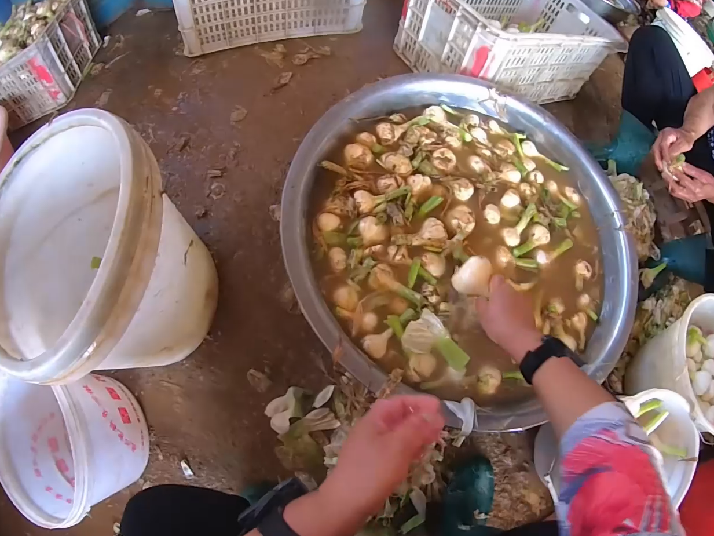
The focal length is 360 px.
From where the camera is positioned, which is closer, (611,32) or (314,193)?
(314,193)

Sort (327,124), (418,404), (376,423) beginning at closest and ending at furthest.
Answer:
1. (376,423)
2. (418,404)
3. (327,124)

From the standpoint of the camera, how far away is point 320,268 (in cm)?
54.0

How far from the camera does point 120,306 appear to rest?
27.9cm

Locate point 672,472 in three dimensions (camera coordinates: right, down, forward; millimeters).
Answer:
(573, 369, 378)

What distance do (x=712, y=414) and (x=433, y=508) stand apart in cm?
58.9

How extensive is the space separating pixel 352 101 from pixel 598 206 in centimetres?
56.3

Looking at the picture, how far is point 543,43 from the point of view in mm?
582

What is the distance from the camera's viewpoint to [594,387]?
0.332 metres

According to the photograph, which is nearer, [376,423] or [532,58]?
[376,423]

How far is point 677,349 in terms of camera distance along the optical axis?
410 mm

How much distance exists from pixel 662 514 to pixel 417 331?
0.399 meters

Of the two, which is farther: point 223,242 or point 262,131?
point 262,131

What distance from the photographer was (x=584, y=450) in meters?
0.263

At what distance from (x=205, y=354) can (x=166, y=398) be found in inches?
4.73

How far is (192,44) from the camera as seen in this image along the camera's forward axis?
2.588 ft

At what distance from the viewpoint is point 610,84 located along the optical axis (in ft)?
3.455

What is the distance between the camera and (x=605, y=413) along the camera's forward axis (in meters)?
0.268

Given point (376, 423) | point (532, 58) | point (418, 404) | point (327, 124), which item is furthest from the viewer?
point (532, 58)

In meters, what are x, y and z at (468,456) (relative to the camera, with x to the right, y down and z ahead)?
(0.201, 0.349, 0.574)

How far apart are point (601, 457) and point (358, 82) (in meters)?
0.889

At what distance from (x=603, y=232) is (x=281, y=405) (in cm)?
73.4

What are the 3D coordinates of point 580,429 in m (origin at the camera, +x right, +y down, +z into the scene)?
(0.220, 0.159, 0.277)
